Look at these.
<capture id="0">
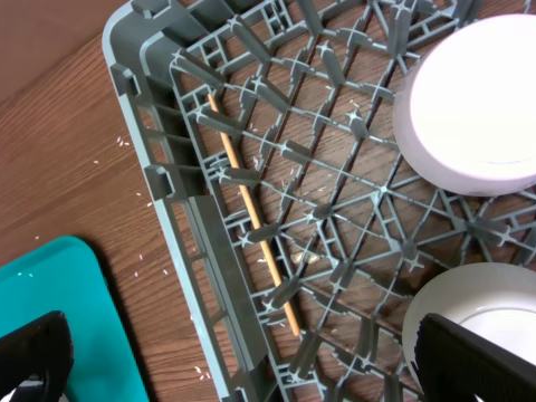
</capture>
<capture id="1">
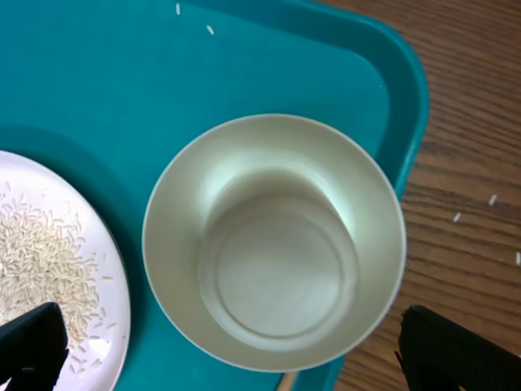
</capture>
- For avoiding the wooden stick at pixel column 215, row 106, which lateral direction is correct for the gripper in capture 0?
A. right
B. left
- A
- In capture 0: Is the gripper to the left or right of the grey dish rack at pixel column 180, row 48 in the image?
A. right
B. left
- A
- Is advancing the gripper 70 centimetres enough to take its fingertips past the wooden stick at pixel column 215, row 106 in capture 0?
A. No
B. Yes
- B
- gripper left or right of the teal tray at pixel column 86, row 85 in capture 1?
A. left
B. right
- B
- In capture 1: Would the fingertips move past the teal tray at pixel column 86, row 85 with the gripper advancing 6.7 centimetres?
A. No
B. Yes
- A
